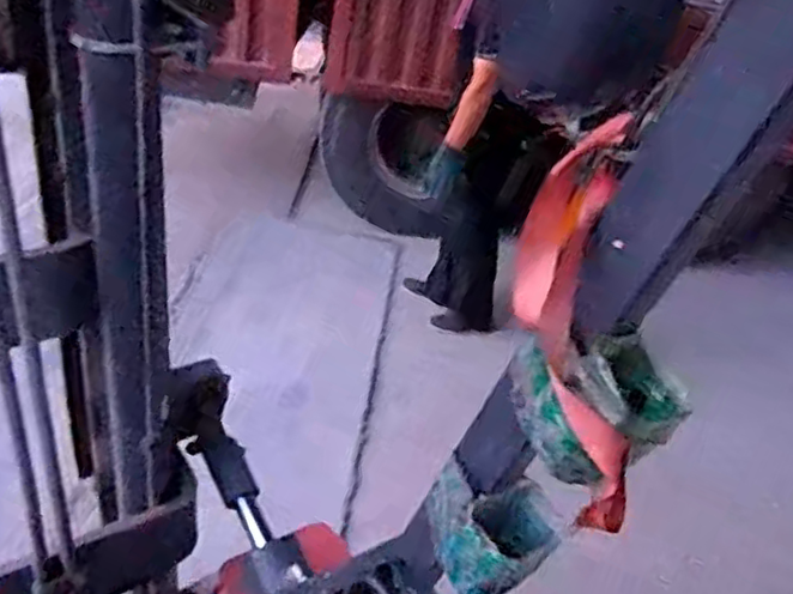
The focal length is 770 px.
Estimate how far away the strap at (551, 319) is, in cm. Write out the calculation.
Endpoints: (601, 123), (596, 531)
Physical size ≈ 29.9 cm
Apparent size = √((601 - 596)² + (531 - 123)²) = 408 px
Depth = focal length · physical size / apparent size = 770 · 29.9 / 408 = 56.4 cm
